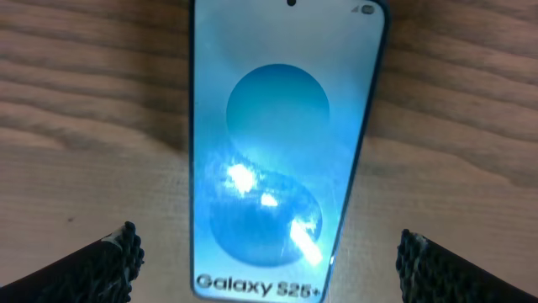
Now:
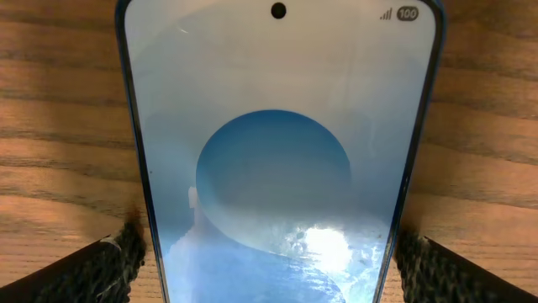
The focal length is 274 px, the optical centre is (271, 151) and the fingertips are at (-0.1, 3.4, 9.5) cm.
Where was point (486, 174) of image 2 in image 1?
[420, 126]
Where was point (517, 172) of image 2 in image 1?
[440, 125]
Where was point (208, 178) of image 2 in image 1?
[234, 111]
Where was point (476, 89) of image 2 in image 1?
[413, 65]
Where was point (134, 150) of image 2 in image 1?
[184, 89]
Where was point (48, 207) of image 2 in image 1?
[114, 130]
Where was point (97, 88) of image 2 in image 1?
[164, 44]
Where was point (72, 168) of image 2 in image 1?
[137, 101]
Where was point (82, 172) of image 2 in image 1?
[144, 104]
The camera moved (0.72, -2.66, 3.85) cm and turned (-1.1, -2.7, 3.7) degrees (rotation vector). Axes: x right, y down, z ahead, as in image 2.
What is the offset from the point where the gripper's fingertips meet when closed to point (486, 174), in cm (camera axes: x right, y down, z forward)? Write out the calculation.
Match in image 1: (420, 126)
Lens distortion: small
Corrected for the turn = (420, 126) rotated by (1.1, 2.7, -3.7) degrees = (435, 110)
Parallax in y = 110 - 174 = -64 px
Pixels from centre = 110 - 151 = -41 px
Depth = (focal length * move down - pixels from centre * move ahead) / parallax = (274 * (-2.66) - (-41) * 3.85) / (-64) = (-728.84 - (-157.85)) / (-64) = -570.99 / (-64) = 8.9 cm
Right of the camera = (x - centre x) * depth / focal length = (486 - 271) * 8.9 / 274 = 7.0 cm
Down from the camera = (y - centre y) * depth / focal length = (174 - 151) * 8.9 / 274 = 0.7 cm
Offset = (right, down, depth) - fingertips = (7.0, 0.7, 8.9) - (-0.1, 3.4, 9.5) = (7.1, -2.7, -0.6) cm
Between the fingers? no
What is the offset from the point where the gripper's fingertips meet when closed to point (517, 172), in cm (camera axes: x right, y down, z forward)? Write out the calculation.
Match in image 1: (440, 125)
Lens distortion: small
Corrected for the turn = (440, 125) rotated by (1.1, 2.7, -3.7) degrees = (457, 107)
Parallax in y = 107 - 172 = -65 px
Pixels from centre = 107 - 151 = -44 px
Depth = (focal length * move down - pixels from centre * move ahead) / parallax = (274 * (-2.66) - (-44) * 3.85) / (-65) = (-728.84 - (-169.4)) / (-65) = -559.44 / (-65) = 8.6 cm
Right of the camera ~ 7.9 cm
Down from the camera ~ 0.6 cm
Offset = (right, down, depth) - fingertips = (7.9, 0.6, 8.6) - (-0.1, 3.4, 9.5) = (8.0, -2.8, -0.9) cm
Between the fingers? no
